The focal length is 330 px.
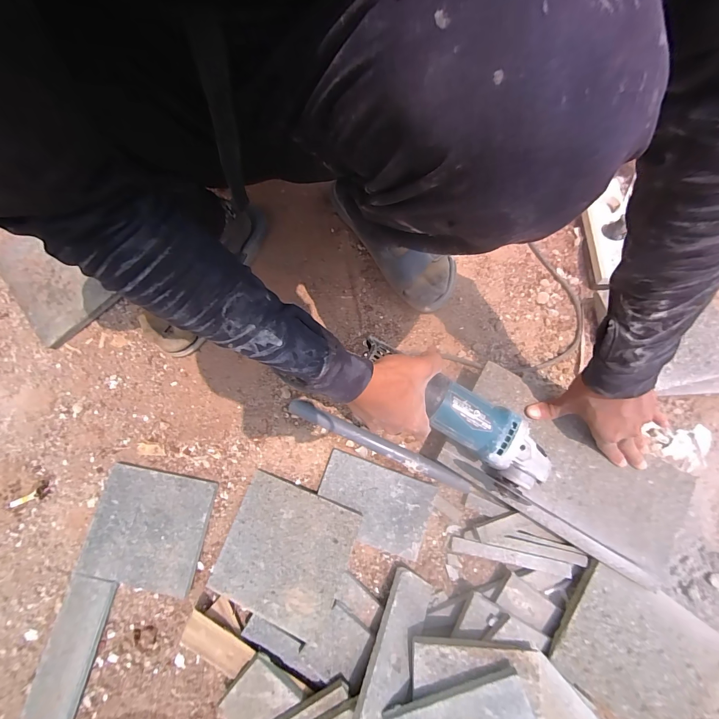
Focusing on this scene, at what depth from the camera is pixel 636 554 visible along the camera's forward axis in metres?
0.400

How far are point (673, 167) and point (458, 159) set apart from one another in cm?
16.8

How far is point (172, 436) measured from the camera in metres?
0.476

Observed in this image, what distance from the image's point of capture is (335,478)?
451mm

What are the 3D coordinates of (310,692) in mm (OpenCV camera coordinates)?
(-58, 395, 393)

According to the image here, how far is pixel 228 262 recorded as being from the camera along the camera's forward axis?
0.264 meters

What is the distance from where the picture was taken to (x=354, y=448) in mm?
480

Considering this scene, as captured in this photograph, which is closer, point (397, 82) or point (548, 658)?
point (397, 82)

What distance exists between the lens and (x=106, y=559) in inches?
16.82

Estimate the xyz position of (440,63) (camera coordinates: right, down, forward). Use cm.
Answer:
(2.8, -10.3, 11.5)

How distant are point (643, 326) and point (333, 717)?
1.643ft

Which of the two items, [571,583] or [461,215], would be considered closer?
[461,215]

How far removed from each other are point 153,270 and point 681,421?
0.675 meters

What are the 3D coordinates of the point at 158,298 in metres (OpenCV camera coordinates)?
(-0.145, -0.044, 0.239)

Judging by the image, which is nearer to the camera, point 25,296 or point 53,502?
point 53,502

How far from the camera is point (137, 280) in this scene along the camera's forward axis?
22.8 centimetres

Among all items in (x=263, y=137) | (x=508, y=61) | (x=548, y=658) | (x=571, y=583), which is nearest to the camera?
(x=508, y=61)

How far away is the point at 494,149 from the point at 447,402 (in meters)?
0.269

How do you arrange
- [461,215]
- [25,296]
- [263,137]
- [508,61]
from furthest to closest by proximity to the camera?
[25,296] > [263,137] > [461,215] > [508,61]

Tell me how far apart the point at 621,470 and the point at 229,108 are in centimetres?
57.7

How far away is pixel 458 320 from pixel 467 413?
0.711 feet

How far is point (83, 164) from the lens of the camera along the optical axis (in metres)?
0.186

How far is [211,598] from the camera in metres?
0.434
